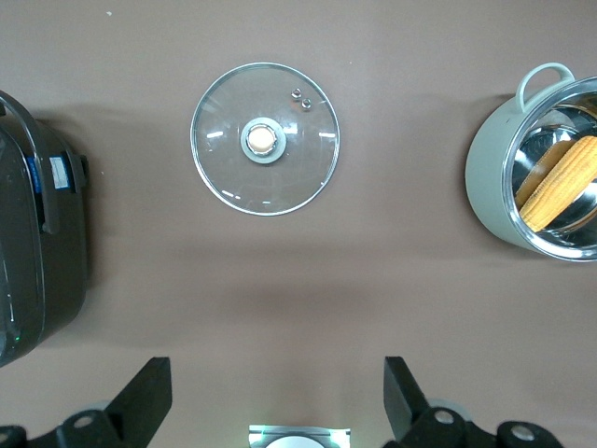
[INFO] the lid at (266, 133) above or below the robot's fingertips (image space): Above.
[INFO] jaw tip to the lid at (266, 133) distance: 42 cm.
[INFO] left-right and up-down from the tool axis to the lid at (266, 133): 4 cm to the left, 17 cm up.
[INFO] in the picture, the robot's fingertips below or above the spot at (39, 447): Above.
